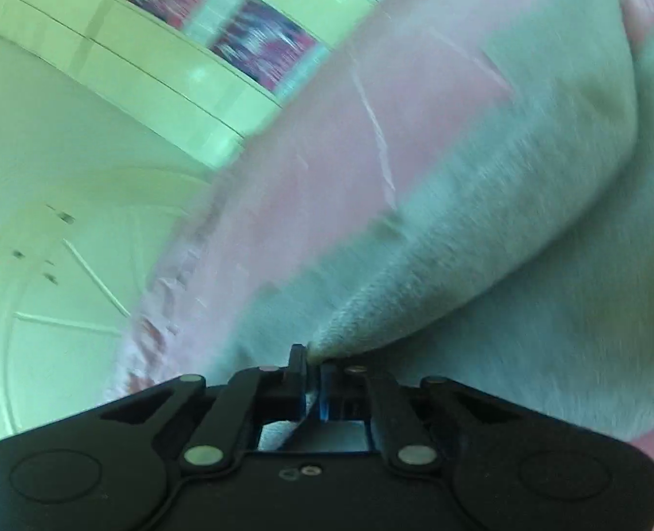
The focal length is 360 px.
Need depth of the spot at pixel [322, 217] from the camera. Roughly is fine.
around 0.42 m
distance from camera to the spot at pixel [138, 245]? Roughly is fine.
around 1.30 m
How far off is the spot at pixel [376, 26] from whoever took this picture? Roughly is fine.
around 0.77 m
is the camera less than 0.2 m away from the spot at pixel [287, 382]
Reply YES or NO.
YES
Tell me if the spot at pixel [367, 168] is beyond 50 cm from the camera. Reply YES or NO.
NO
